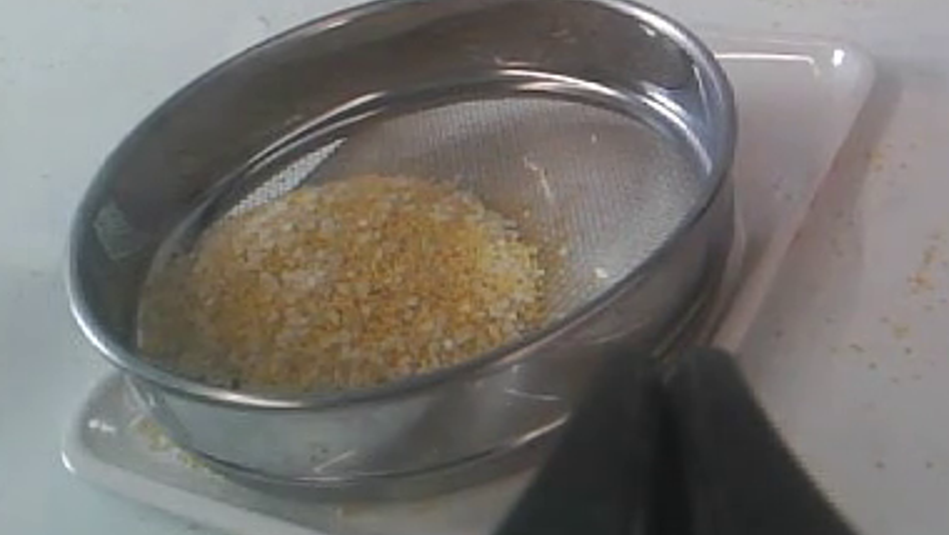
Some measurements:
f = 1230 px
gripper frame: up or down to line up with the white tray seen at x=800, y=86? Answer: down
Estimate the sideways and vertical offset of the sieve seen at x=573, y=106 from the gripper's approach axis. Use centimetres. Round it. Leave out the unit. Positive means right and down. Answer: [-2, 9]
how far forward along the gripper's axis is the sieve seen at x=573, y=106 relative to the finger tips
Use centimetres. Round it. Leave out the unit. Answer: 34
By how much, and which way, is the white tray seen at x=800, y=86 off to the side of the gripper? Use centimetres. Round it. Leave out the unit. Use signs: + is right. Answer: 6
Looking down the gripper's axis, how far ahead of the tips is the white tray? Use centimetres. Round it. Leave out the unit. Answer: 34
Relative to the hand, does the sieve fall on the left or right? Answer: left
